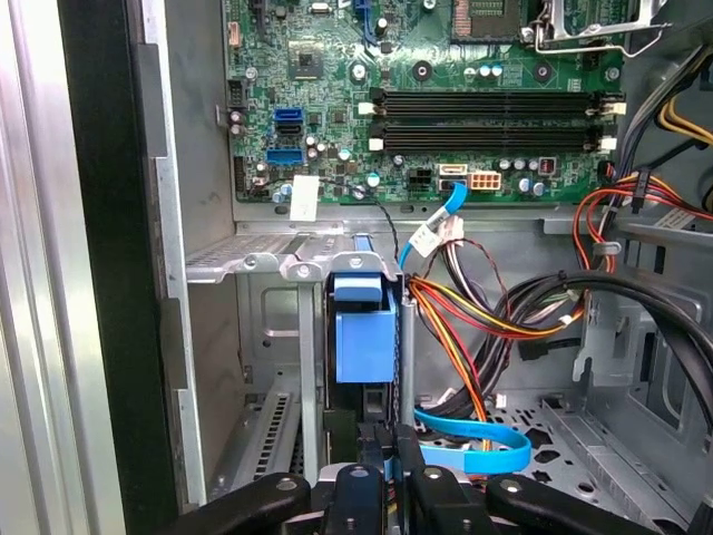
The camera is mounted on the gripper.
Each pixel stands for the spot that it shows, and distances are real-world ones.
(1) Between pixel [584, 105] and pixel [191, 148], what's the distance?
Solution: 233 mm
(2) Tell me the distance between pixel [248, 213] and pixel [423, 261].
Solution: 122 mm
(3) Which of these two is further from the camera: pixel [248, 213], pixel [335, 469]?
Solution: Pixel [248, 213]
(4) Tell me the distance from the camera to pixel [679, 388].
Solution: 284 mm
